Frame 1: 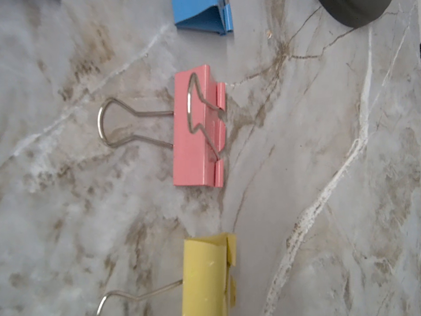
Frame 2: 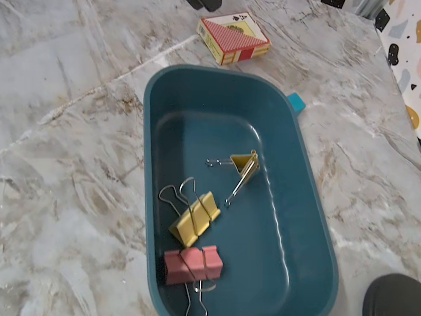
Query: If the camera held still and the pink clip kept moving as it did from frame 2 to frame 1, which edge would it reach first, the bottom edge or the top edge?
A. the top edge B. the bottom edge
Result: A
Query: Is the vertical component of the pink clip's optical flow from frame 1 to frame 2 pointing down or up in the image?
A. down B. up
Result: A
